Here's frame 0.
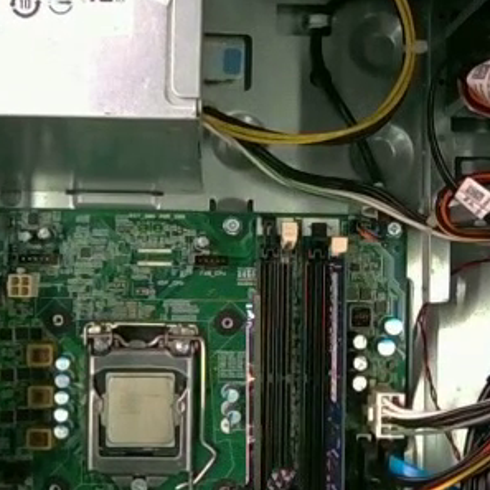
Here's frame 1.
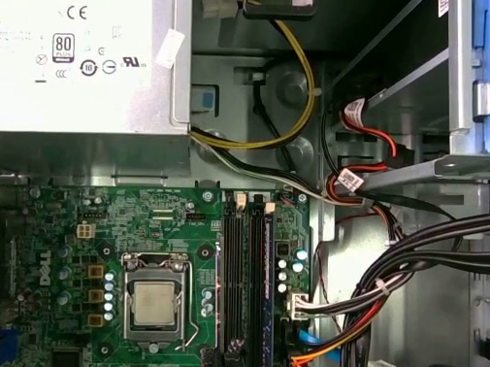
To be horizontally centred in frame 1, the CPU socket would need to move right.
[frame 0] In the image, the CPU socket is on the left.
